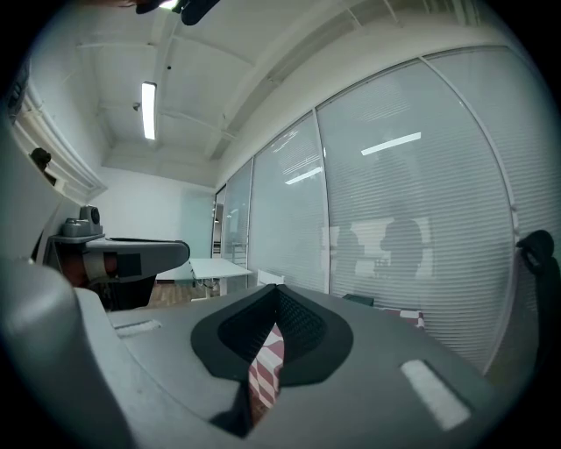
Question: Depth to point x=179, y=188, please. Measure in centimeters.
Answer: 257.2

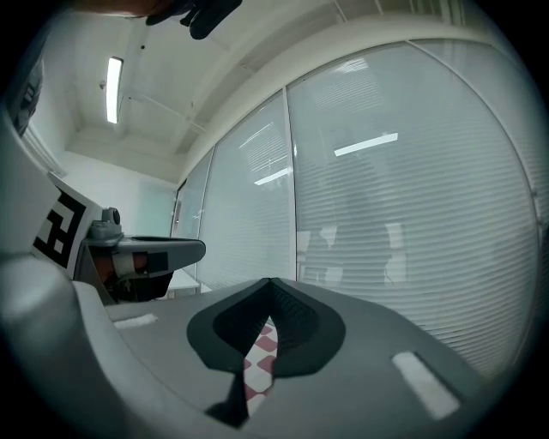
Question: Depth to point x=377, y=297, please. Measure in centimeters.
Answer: 30.1

